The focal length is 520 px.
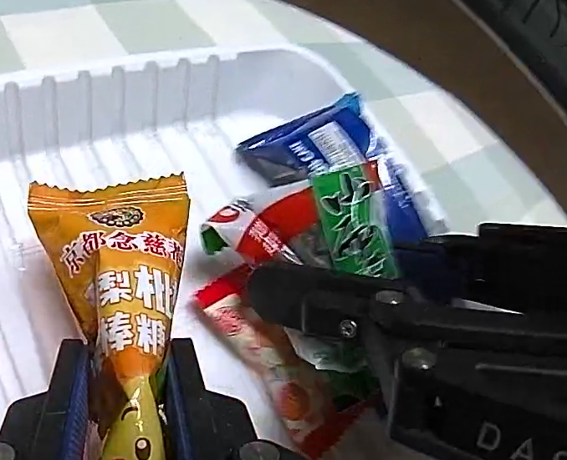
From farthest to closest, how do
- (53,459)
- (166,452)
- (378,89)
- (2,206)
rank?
1. (378,89)
2. (2,206)
3. (166,452)
4. (53,459)

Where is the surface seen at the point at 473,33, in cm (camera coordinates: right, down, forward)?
(80.9, -75.2, 187.8)

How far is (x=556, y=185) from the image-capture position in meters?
1.498

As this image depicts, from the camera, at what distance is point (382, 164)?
20.5 cm

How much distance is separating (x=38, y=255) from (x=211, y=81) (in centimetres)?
10.7

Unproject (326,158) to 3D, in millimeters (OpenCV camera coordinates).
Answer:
(18, -28, 203)

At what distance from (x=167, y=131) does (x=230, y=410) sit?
0.145 meters

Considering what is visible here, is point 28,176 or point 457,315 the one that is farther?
point 28,176

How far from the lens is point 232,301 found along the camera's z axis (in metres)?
0.172

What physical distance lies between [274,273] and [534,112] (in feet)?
6.237

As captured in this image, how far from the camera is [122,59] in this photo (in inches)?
7.29

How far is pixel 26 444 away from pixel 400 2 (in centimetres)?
186.8

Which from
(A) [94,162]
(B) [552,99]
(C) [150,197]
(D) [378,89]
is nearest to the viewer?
(C) [150,197]

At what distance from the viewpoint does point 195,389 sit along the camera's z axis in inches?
3.91

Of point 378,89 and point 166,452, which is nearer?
point 166,452

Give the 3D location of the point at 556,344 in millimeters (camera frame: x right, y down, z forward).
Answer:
(63, 24, 102)

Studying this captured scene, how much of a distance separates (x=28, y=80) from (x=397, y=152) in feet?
0.521

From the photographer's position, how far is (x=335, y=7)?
1419 mm

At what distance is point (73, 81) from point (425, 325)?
14.4 centimetres

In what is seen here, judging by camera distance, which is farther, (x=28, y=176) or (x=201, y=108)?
(x=201, y=108)

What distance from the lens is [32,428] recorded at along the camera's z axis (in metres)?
0.079

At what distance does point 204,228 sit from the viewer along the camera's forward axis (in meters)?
0.173

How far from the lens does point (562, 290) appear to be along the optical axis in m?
0.146
